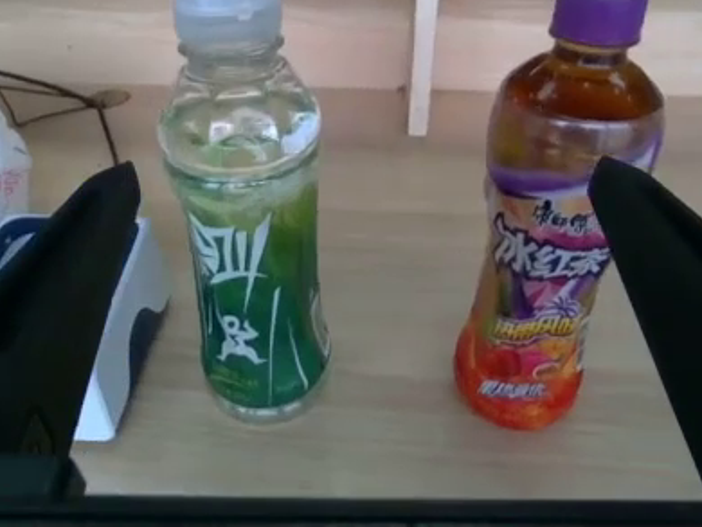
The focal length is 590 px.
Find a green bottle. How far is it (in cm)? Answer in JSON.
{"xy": [242, 240], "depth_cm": 24.1}
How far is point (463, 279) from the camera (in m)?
0.402
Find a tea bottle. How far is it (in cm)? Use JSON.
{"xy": [562, 222], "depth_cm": 21.9}
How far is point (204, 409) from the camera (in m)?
0.330
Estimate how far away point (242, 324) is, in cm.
27.4
